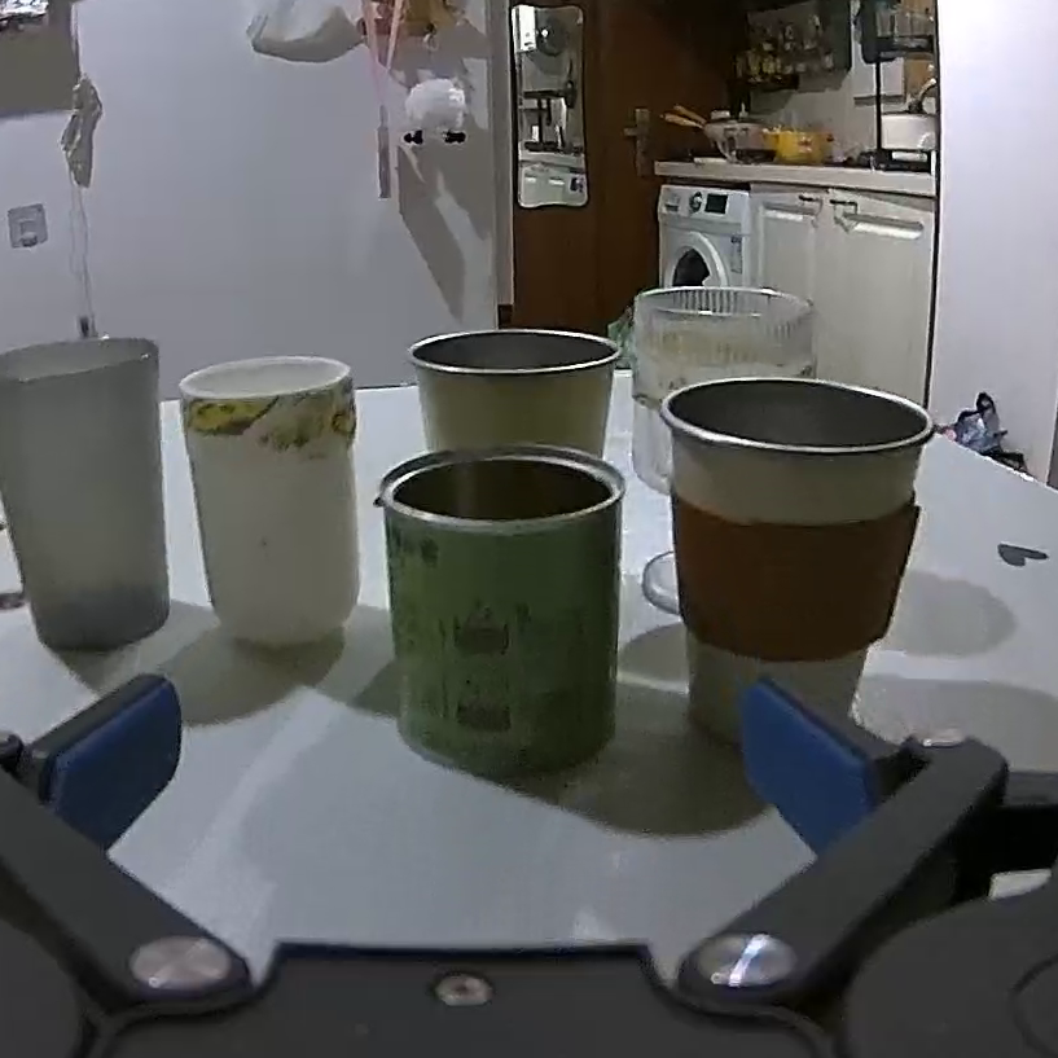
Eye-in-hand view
### With x increasing rightward, is the step dx from the image centre to the white paper cup seen at (273, 422) positive?
[A] no [B] yes
[A] no

### Suppose the green metal cup seen at (504, 545) leans over sideways onto the white paper cup seen at (273, 422). Which side of the green metal cup seen at (504, 545) should be propped, right or left, camera's view?
[A] right [B] left
[B] left

